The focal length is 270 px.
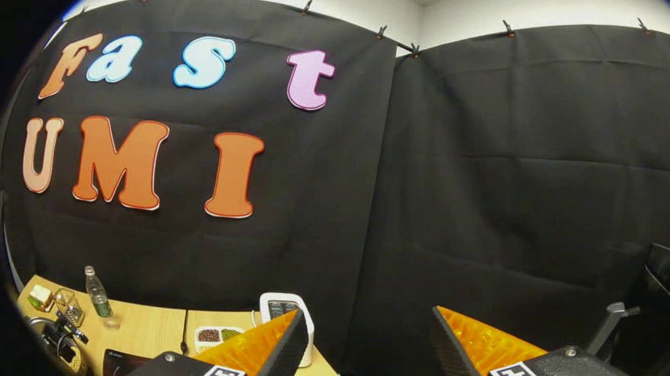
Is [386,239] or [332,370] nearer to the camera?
[332,370]

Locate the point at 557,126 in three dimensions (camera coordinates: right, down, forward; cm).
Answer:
(50.6, -17.4, 41.2)

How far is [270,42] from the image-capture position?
2.219 feet

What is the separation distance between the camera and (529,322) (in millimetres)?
398

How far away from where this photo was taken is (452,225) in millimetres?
656

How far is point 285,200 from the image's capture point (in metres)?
0.78

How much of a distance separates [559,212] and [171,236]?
3.337 ft

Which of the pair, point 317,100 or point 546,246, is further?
point 317,100

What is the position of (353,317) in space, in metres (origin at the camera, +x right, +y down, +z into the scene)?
(0.061, 0.596, 0.920)

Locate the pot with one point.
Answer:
(74, 360)

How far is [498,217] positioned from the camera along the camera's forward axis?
545 millimetres

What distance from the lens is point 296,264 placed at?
826 mm

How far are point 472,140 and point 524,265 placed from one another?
0.41m

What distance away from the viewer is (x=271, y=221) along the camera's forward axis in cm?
77.5

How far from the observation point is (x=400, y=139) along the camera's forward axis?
870 mm

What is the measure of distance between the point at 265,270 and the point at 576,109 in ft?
3.38

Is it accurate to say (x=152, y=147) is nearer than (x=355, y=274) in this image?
Yes

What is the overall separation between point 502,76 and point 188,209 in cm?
99.2
